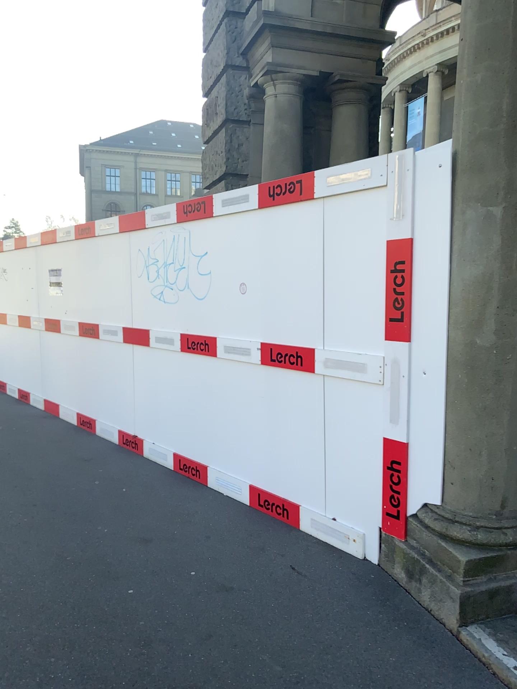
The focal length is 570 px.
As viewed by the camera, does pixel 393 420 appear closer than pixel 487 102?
No

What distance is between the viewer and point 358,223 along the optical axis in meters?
3.05

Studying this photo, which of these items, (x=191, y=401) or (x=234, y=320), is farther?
(x=191, y=401)

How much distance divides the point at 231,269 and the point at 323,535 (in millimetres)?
1804

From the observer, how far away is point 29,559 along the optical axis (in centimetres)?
312

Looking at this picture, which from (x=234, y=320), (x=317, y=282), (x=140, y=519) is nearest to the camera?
(x=317, y=282)

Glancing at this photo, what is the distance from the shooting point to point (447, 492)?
2.71 m

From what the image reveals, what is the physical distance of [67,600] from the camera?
8.93 ft

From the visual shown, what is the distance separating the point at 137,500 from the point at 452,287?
2564 mm

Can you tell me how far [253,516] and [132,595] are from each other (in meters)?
1.11

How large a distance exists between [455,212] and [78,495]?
3.09 m

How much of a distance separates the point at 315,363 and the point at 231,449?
1.10m

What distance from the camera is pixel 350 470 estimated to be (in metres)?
3.16

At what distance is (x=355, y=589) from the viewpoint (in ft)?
9.22

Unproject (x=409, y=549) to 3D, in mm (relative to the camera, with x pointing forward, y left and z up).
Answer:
(2770, -735, -1027)

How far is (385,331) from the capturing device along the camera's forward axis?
2.88 meters

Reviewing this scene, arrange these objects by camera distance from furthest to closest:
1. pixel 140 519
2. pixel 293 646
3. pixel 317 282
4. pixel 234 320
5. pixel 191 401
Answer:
pixel 191 401 > pixel 234 320 > pixel 140 519 > pixel 317 282 > pixel 293 646

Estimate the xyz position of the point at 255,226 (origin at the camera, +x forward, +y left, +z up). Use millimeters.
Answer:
(3660, 10, 709)

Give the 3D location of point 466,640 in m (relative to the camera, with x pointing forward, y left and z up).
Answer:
(2.34, -0.85, -1.24)

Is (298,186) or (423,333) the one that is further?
(298,186)

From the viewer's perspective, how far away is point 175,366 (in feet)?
15.1

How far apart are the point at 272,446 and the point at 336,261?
4.26 ft

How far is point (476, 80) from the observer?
2488mm
